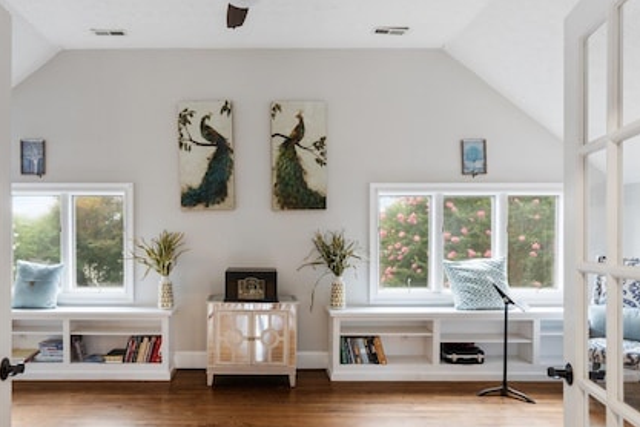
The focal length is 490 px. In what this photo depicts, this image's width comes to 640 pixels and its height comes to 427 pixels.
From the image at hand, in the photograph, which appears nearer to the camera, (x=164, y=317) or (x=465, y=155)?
(x=164, y=317)

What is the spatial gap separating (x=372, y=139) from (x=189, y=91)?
1.67 metres

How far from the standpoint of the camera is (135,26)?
147 inches

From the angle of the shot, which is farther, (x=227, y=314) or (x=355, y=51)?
(x=355, y=51)

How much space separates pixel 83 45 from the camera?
4039 mm

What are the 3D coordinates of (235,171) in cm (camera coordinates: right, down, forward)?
(-76, -37, 428)

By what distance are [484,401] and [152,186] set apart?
3160mm

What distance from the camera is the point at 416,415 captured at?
10.9ft

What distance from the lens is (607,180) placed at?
1234mm

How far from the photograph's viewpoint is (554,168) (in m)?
4.67

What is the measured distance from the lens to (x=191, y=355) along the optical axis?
4.15 meters

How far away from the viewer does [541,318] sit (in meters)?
4.22

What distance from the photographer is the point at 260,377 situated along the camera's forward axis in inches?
159

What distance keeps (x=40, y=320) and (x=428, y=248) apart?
3.42 m

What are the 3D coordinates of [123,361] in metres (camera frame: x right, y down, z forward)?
(-1.64, 1.23, 3.83)

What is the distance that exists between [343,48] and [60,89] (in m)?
2.52

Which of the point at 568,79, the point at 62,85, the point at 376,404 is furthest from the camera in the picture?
the point at 62,85

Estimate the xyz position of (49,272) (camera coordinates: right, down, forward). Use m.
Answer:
(-2.34, 0.51, 3.94)

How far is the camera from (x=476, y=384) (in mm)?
4081

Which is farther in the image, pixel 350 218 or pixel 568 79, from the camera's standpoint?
pixel 350 218

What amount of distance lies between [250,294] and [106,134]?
6.30ft

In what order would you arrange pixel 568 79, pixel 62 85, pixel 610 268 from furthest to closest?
pixel 62 85
pixel 568 79
pixel 610 268

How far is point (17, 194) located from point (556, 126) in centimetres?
472
